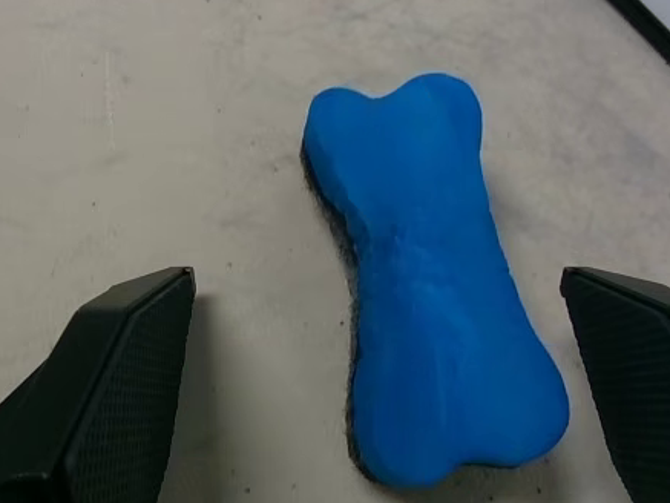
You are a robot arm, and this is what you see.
Is the blue eraser @ (431, 279) set back farther from the camera than pixel (600, 158)?
Answer:
no
For pixel (621, 332) and pixel (600, 105), whose distance to the camera is larger?
Answer:
pixel (600, 105)
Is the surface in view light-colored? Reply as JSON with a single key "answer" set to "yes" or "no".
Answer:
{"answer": "yes"}
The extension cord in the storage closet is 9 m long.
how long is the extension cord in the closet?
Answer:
9 m long
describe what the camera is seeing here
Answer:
A blue bone-shaped eraser sits on a pale, speckled surface between two black gripper fingers.
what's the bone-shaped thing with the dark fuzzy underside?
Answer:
It looks like a whiteboard eraser.
